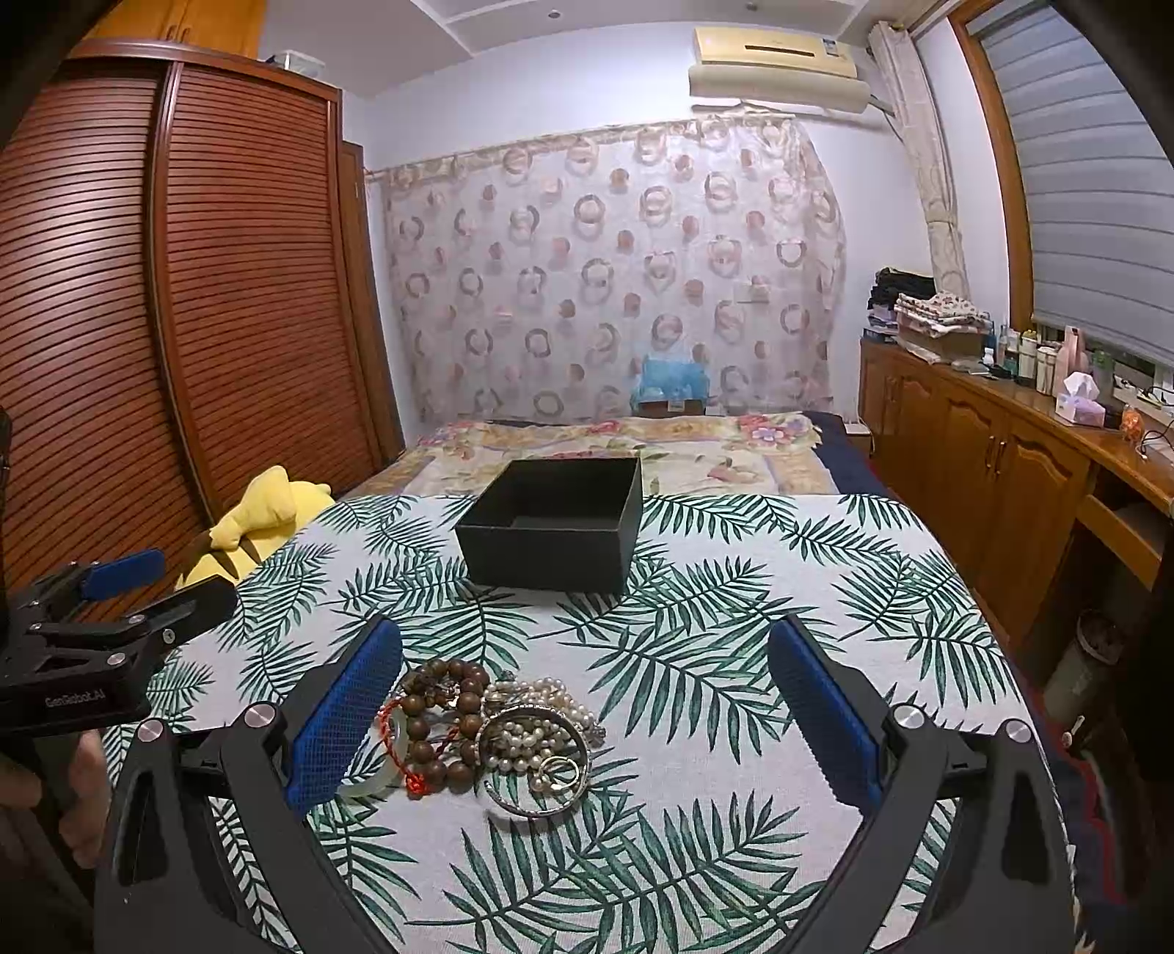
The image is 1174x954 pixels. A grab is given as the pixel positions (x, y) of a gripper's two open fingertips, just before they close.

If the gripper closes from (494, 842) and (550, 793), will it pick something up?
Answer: No

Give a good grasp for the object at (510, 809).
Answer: [[492, 829], [523, 786]]

